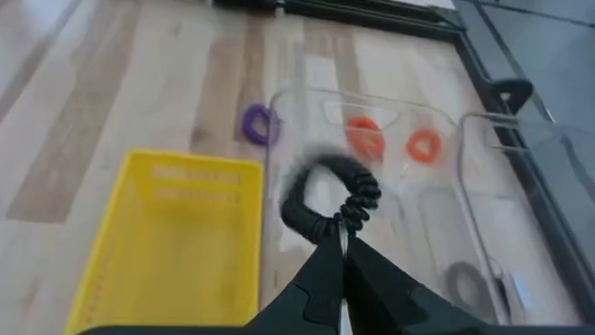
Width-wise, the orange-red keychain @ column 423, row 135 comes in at four centimetres.
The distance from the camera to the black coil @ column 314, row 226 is thirteen centimetres.
